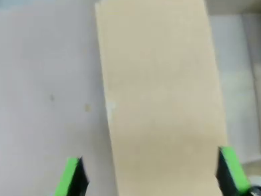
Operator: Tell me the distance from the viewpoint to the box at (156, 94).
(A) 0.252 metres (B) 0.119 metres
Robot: (A) 0.252 metres
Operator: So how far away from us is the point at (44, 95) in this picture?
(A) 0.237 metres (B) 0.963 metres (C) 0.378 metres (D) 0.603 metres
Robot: (C) 0.378 metres
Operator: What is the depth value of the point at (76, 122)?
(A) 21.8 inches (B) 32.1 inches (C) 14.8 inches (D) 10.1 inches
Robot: (C) 14.8 inches
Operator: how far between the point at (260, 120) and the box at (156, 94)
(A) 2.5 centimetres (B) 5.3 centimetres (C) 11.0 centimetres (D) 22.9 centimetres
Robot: (D) 22.9 centimetres
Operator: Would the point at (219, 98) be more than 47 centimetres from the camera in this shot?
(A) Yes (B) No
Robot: (B) No
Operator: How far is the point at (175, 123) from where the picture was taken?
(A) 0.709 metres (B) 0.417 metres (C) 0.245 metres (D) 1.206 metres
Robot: (C) 0.245 metres
